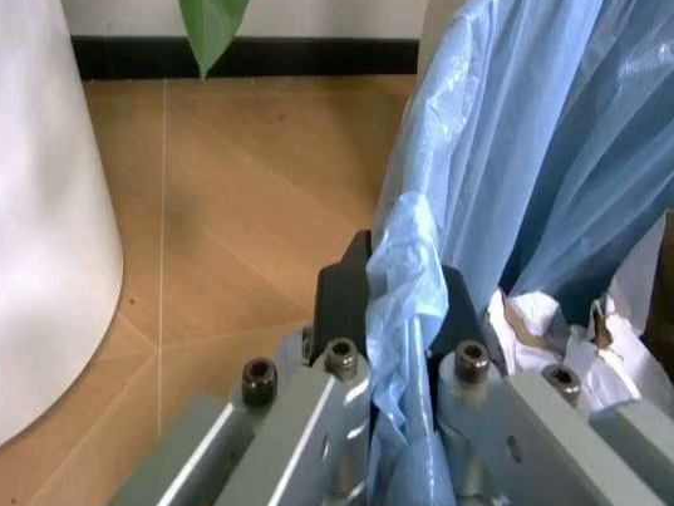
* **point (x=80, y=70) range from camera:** 0.714 meters
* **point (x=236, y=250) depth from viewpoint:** 0.582 meters
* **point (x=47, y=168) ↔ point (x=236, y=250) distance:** 0.260 meters
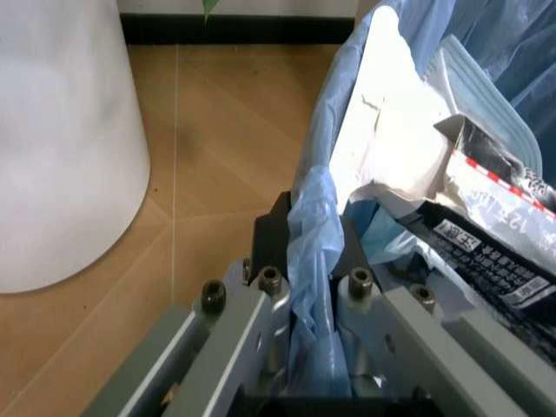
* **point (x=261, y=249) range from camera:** 0.111 meters
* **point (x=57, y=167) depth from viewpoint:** 0.333 meters
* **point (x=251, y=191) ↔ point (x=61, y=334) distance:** 0.347 meters
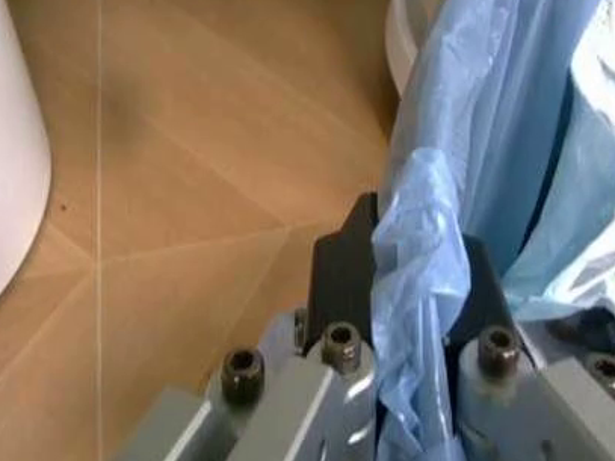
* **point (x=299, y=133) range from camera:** 0.611 meters
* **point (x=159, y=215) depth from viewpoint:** 0.536 meters
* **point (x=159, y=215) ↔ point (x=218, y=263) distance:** 0.078 meters
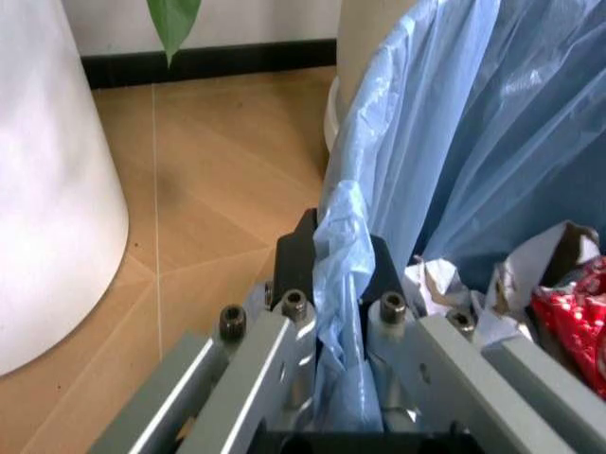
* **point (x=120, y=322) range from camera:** 0.451 meters
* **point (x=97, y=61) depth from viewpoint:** 0.691 meters
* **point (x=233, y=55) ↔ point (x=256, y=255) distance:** 0.448 meters
